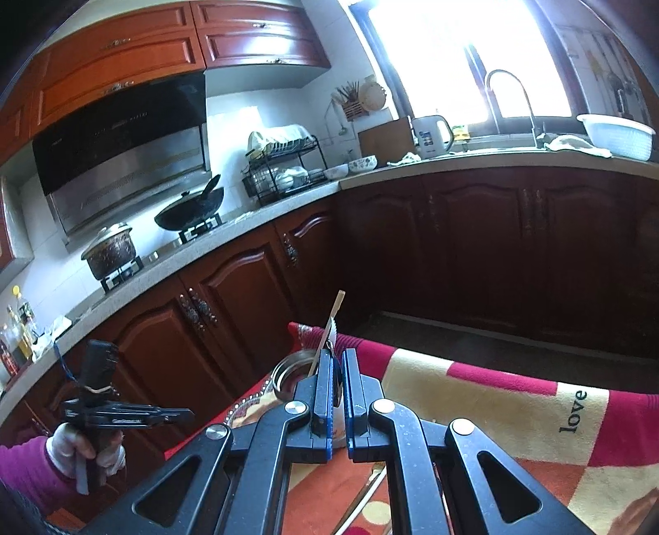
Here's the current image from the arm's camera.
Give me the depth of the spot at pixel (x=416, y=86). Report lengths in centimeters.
109.1
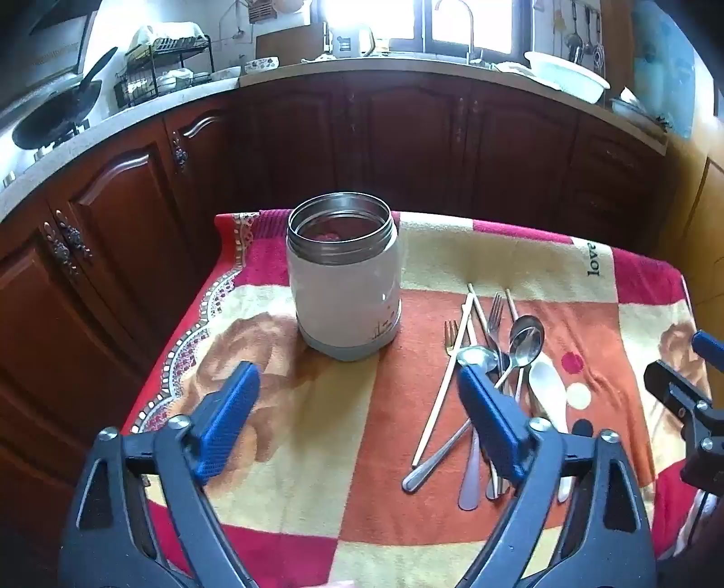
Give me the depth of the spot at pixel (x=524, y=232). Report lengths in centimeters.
32.0
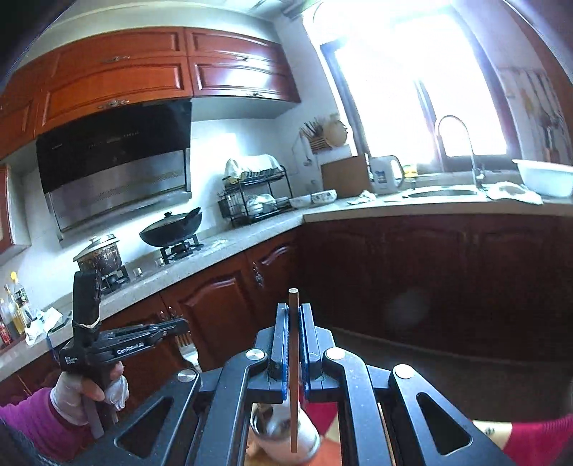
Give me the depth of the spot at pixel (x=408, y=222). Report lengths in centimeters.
78.1
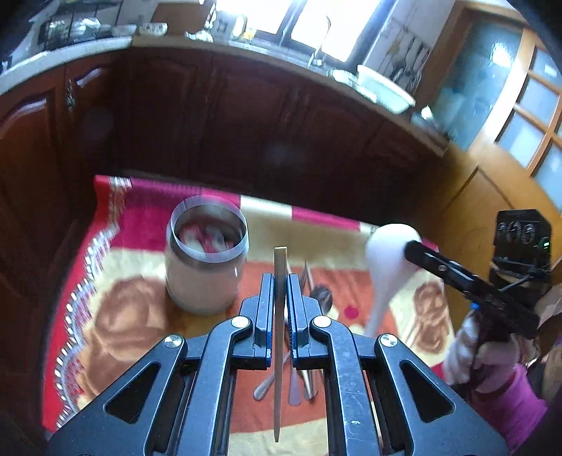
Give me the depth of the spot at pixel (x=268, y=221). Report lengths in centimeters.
38.1
